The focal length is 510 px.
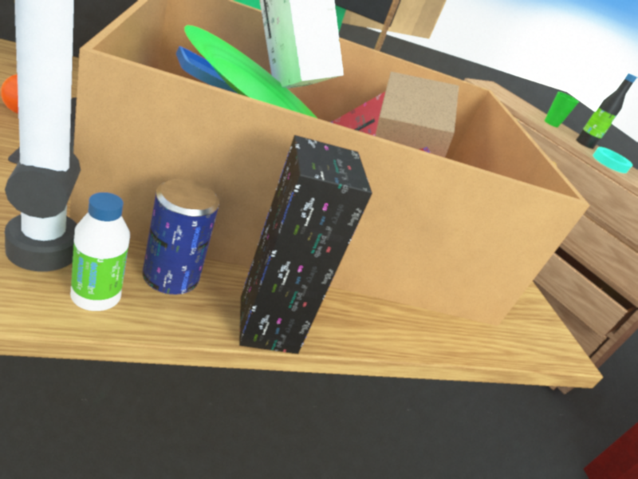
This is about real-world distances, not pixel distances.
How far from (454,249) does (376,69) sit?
0.411 m

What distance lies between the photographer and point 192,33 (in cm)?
65.1

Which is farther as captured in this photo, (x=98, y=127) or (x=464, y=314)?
(x=464, y=314)

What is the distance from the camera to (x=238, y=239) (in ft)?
2.094

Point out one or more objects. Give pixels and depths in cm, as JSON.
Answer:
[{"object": "can", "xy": [179, 235], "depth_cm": 52.8}, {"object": "bottle", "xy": [100, 254], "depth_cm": 48.7}, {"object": "plate", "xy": [243, 72], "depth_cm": 73.2}, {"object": "box", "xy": [419, 112], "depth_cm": 68.0}]

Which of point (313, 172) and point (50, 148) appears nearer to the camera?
point (313, 172)

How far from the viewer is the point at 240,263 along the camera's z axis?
660mm

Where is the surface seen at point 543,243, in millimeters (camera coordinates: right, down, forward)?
(291, 5, 656)

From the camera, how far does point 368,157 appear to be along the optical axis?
576 mm

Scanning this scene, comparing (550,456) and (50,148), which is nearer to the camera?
(50,148)

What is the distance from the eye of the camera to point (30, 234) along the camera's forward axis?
1.741ft

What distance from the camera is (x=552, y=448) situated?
144.5cm

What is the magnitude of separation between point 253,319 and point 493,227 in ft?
1.063

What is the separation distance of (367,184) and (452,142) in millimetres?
597

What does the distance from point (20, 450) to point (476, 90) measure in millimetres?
1109

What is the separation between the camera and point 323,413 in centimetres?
128.3

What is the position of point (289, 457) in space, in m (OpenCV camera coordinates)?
(-0.066, 0.498, 1.156)

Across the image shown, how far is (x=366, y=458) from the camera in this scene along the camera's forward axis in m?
1.220
